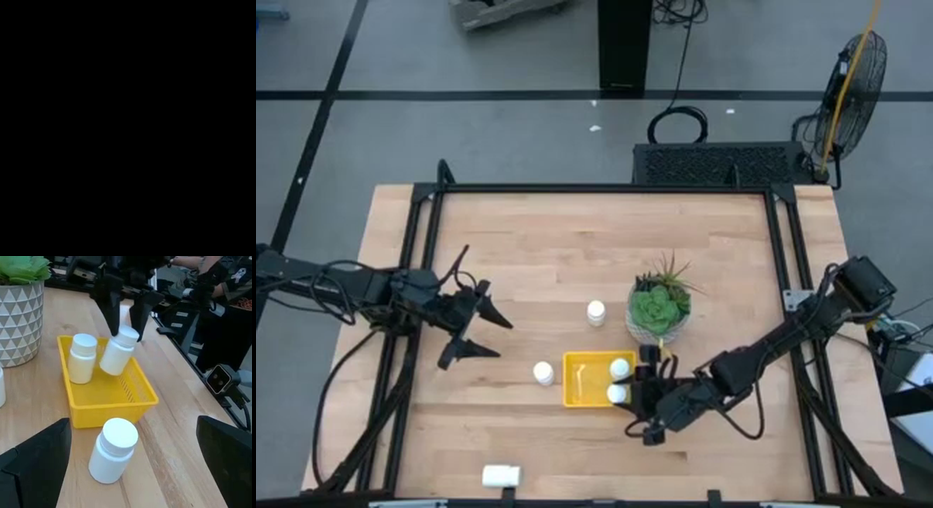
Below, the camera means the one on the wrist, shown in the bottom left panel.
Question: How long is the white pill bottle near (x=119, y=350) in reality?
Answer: 7.6cm

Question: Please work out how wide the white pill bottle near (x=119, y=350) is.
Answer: 3.9cm

